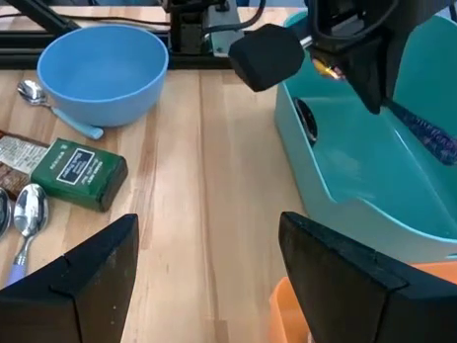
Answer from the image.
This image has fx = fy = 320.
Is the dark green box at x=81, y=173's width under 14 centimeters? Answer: Yes
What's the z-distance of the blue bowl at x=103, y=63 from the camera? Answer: About 42.8 centimeters
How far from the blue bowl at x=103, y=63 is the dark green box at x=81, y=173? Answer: About 17.8 centimeters
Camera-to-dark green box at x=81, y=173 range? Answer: About 32.7 centimeters
